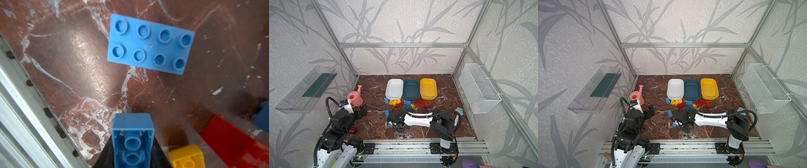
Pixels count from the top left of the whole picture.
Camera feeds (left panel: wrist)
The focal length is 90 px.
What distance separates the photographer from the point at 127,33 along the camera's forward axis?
7.1 centimetres

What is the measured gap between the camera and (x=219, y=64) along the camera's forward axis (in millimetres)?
97

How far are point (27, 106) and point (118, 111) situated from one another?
3.93 inches

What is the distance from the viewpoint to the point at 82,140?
0.116 meters

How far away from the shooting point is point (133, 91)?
10.2 cm

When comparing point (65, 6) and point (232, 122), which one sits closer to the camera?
point (65, 6)

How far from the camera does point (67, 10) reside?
82mm

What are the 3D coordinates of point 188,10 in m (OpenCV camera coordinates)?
(0.052, -0.062, 0.085)

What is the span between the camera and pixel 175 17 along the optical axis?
0.282ft

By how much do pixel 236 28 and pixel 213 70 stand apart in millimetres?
39

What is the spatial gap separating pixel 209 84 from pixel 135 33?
95mm

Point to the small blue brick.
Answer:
[133,131]

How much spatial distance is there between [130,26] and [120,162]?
0.106 metres

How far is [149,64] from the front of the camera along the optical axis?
0.253 feet

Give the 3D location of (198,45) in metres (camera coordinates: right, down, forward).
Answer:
(0.065, -0.036, 0.092)

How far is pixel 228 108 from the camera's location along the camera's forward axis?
0.111 m

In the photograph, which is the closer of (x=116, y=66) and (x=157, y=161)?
(x=157, y=161)
